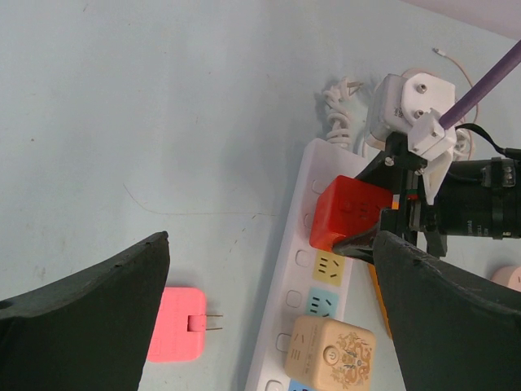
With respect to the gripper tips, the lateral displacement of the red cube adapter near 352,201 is 0.07 m to the right.
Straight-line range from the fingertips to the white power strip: 0.22 m.
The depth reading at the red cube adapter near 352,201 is 0.32 m.
